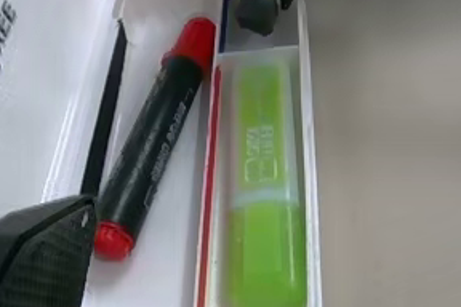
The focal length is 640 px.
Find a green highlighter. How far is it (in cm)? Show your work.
Pixel: (268, 224)
Edge pixels: (231, 185), (298, 185)
Size in the image = 298 - 231 = 67 px
Actual size ≈ 2.3 cm
Depth = focal length × actual size / size in the image = 640 × 2.3 / 67 = 22.0 cm
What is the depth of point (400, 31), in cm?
27.9
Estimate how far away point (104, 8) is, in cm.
28.7
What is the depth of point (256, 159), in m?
0.221
